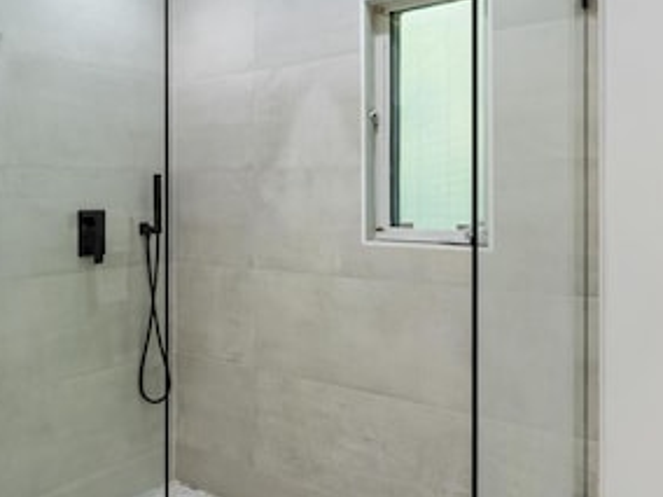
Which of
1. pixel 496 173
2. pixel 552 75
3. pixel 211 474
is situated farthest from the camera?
pixel 211 474

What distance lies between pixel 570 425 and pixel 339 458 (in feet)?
2.80

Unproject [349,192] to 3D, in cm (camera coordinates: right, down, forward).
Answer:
(4, -20, 241)

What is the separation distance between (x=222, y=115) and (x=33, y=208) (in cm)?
95

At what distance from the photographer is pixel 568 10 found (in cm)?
189

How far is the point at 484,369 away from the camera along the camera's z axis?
139cm

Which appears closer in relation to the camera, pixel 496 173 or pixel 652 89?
pixel 496 173

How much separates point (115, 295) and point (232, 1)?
132cm

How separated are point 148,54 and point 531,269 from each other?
3.64 ft

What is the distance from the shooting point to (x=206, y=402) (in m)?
2.74

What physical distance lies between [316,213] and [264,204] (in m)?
0.23

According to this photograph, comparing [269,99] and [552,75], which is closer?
[552,75]

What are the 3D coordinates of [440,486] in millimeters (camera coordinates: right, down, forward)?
(332, 777, 2327)

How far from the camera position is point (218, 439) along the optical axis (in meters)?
2.74

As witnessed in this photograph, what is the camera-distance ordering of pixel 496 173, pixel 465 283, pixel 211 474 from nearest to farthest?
pixel 496 173 < pixel 465 283 < pixel 211 474

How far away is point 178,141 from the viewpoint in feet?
8.80

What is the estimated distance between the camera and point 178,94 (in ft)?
8.87

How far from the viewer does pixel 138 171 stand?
178 cm

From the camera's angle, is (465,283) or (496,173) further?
(465,283)

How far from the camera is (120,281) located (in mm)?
1902

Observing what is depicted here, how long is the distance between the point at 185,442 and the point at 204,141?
49.9 inches

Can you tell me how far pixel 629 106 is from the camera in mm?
2035

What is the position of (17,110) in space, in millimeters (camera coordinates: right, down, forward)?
(-969, -425, 1920)
